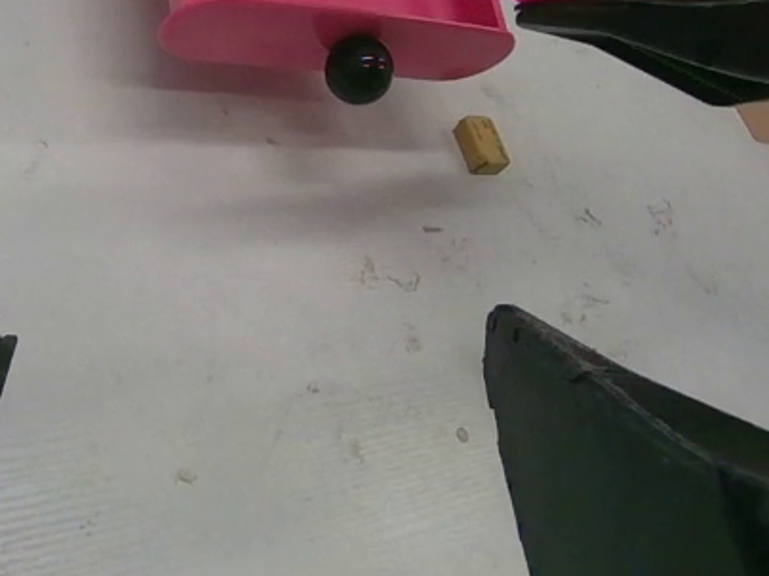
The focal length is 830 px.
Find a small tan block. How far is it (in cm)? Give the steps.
Pixel: (480, 143)
Edge pixels: (468, 116), (493, 173)
Apparent size = √((493 − 468)² + (173 − 116)²) = 62 px
Physical size ≈ 3.6 cm
Depth = focal length × physical size ÷ apparent size = 830 × 3.6 ÷ 62 = 48.2 cm
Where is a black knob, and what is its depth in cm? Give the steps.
Pixel: (356, 61)
Edge pixels: (326, 70), (393, 70)
Apparent size = 393 − 326 = 67 px
Physical size ≈ 2.9 cm
Depth = focal length × physical size ÷ apparent size = 830 × 2.9 ÷ 67 = 35.9 cm
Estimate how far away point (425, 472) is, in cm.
36.1
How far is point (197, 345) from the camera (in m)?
0.345
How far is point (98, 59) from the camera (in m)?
0.397
